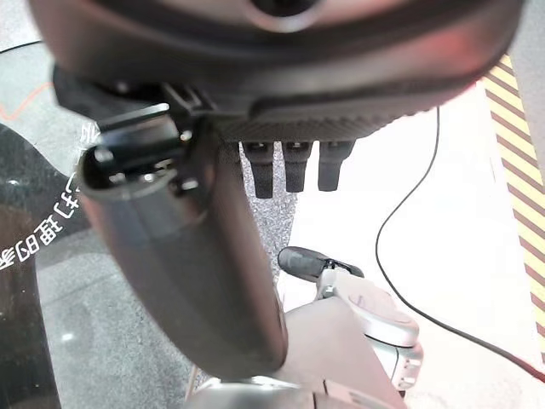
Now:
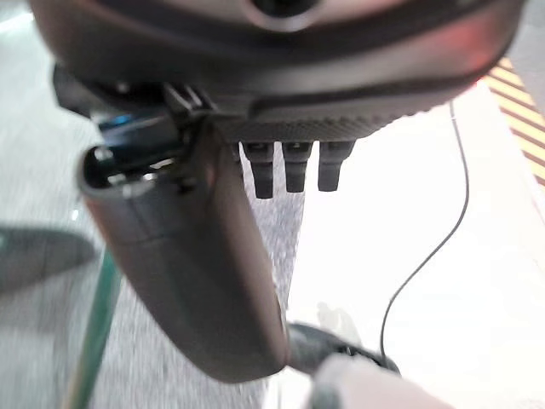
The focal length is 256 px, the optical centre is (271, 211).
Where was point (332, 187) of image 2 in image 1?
[332, 187]
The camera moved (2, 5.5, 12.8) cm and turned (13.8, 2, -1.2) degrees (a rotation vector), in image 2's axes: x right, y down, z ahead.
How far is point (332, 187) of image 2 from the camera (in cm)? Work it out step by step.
Same point in image 1: (332, 187)
Lens distortion: small
With the camera's turn undone = (332, 187) rotated by (-13.8, -2, 1.2) degrees = (323, 250)
Parallax in y = 250 - 187 = 63 px
Pixels from centre = 250 - 211 = 39 px
Depth = (focal length * move down - pixels from centre * move ahead) / parallax = (256 * 5.5 - 39 * 12.8) / 63 = (1408 - 499.2) / 63 = 908.8 / 63 = 14.4 cm
